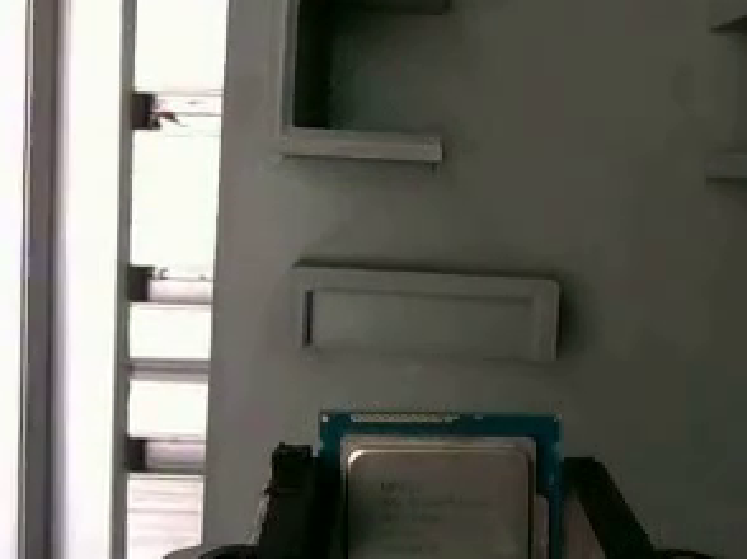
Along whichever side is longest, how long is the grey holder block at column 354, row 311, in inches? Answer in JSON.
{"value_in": 2.2}
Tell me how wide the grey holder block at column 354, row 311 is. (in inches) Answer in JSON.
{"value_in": 0.7}
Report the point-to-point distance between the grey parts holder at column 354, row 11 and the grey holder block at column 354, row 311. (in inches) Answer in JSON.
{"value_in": 2.6}
